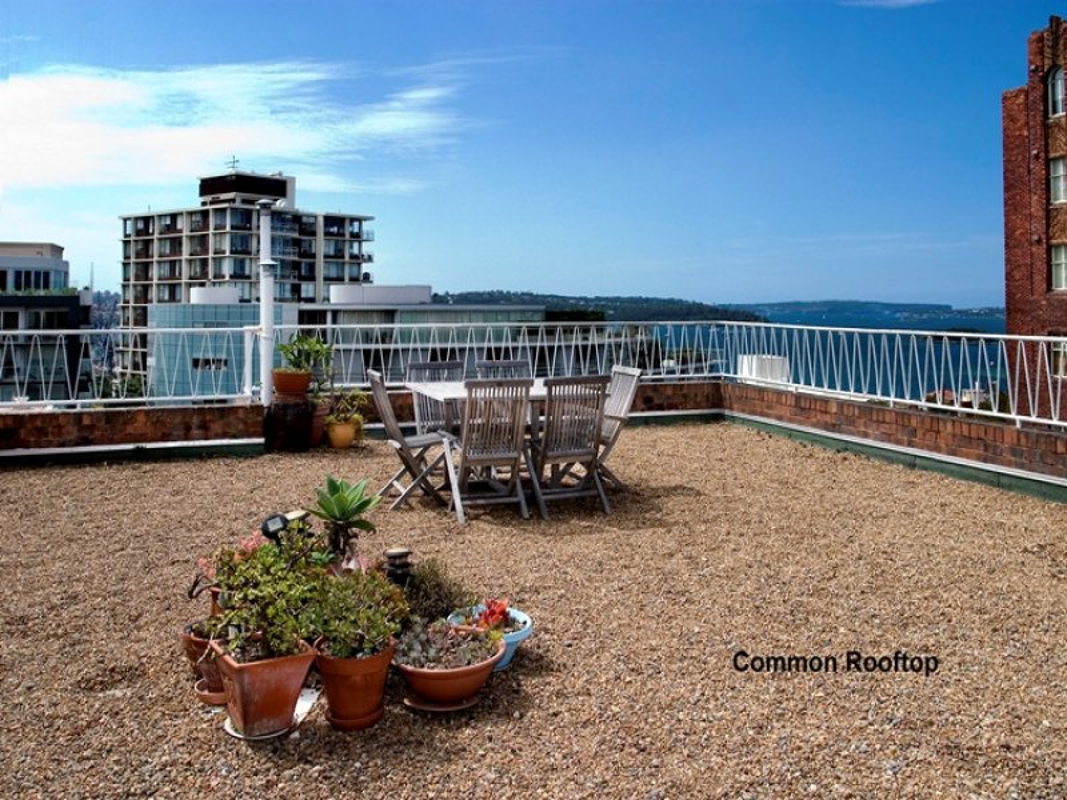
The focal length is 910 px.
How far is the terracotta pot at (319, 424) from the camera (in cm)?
768.8
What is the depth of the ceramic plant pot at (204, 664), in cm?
282.4
